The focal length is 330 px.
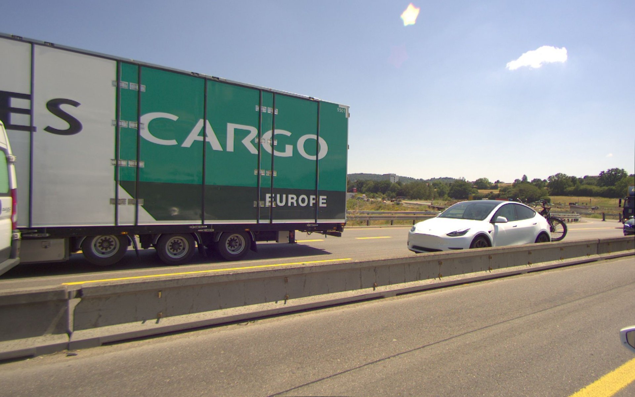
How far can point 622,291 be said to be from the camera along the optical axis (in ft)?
18.5

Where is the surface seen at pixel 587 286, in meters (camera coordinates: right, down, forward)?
(4.89, 1.50, 5.94)

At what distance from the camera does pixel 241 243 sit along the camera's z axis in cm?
806

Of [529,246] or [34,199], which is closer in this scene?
[34,199]

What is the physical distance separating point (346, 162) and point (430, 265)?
4.39 metres

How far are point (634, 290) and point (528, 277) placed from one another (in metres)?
1.57

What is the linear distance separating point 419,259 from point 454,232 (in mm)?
2791

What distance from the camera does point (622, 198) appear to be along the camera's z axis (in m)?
27.6

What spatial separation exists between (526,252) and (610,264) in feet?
8.64

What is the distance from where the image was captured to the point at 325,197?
9.01 metres

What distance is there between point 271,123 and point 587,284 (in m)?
7.34

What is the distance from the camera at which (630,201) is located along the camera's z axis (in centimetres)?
2717

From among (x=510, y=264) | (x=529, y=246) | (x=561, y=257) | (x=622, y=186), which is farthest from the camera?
(x=622, y=186)

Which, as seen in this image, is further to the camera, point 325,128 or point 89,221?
point 325,128

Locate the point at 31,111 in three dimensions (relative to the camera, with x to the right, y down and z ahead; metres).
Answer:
(-5.13, -1.53, 5.78)

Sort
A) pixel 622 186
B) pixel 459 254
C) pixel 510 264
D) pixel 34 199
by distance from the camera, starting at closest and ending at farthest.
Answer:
pixel 34 199
pixel 459 254
pixel 510 264
pixel 622 186

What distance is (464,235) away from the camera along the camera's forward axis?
7759 mm

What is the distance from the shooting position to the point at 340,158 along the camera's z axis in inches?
365

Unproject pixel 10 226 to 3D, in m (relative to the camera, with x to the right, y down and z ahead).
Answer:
(-3.84, 0.30, 4.04)

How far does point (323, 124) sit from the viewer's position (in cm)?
897

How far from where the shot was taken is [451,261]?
602 cm

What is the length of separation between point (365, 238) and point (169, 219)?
7.41m

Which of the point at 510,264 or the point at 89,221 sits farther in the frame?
the point at 510,264
